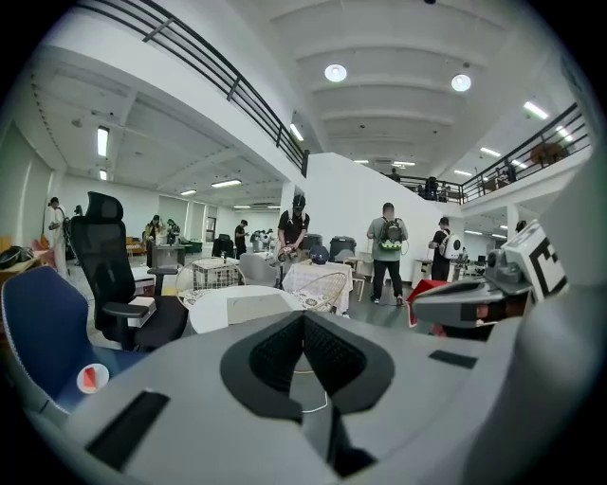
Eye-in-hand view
Q1. Which is at a greater distance from the camera, the box at pixel 253,305 or the spot at pixel 306,249?
A1. The spot at pixel 306,249

Q2. What's nearer the camera in this picture, the spot at pixel 293,218 or the spot at pixel 375,205?
A2. The spot at pixel 293,218

Q3. how much further is the spot at pixel 420,167 than the spot at pixel 337,217 from the cam
A3. 237cm

Q4. What is the distance between the box at pixel 253,305 and the spot at pixel 420,167, measured point to point?
A4. 1004cm

Q5. Which is the more distant of the spot at pixel 248,215 and the spot at pixel 278,124?
A5. The spot at pixel 248,215

Q6. Measure the spot at pixel 337,217 to the spot at pixel 293,218, straight line.
A6. 220cm

Q7. How far do you reckon the spot at pixel 306,249 is from the spot at pixel 375,205?
A7. 221cm

